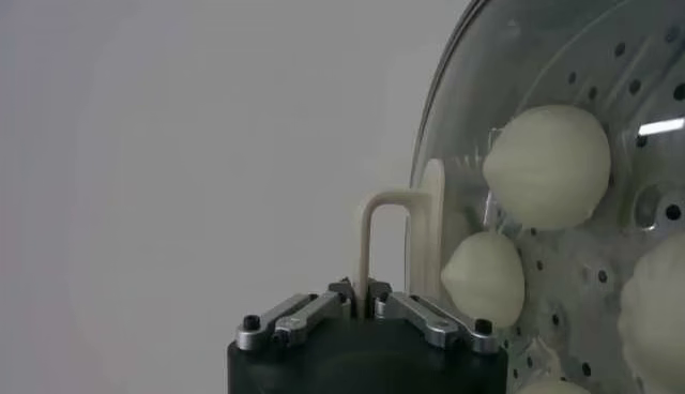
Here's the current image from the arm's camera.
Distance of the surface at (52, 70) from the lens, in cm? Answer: The camera is 47.4 cm from the surface at (52, 70).
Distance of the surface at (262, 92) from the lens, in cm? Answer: The camera is 49.6 cm from the surface at (262, 92).
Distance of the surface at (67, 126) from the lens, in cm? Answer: The camera is 47.8 cm from the surface at (67, 126).
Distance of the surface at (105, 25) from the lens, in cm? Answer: The camera is 47.6 cm from the surface at (105, 25).
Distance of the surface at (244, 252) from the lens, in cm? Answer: The camera is 49.9 cm from the surface at (244, 252).
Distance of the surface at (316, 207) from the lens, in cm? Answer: The camera is 50.4 cm from the surface at (316, 207).
